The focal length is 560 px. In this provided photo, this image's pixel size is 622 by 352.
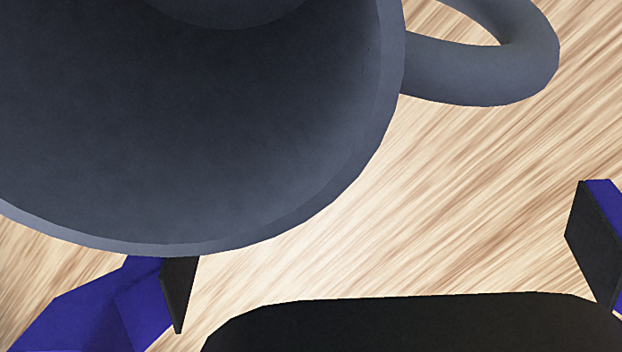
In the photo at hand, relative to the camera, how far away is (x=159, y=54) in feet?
0.451

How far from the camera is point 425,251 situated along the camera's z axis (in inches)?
8.59

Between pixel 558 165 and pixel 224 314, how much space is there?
146 millimetres

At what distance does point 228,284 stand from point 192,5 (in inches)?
4.67

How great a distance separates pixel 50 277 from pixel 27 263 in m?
0.011

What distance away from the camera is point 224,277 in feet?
0.744

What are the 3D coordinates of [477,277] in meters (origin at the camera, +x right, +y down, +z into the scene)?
(0.068, 0.041, 0.228)

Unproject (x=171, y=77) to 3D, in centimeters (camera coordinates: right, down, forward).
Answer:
(-3.3, -2.3, 13.2)

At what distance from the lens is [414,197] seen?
0.201 m

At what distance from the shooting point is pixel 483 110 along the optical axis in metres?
0.178

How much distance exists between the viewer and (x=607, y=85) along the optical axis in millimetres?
172

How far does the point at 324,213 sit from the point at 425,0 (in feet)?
0.278

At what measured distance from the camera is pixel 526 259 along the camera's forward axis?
22.1cm

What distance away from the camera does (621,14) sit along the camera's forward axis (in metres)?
0.157
